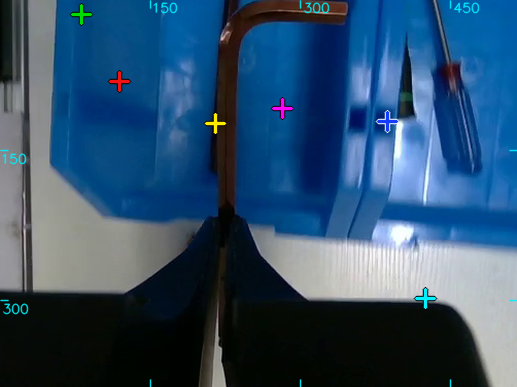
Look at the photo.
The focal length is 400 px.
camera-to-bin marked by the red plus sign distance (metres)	0.238
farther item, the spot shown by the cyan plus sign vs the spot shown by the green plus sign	spot shown by the cyan plus sign
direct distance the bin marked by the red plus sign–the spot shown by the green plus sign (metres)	0.050
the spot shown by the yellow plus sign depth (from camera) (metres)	0.292
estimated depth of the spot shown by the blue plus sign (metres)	0.174
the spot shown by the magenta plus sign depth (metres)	0.285
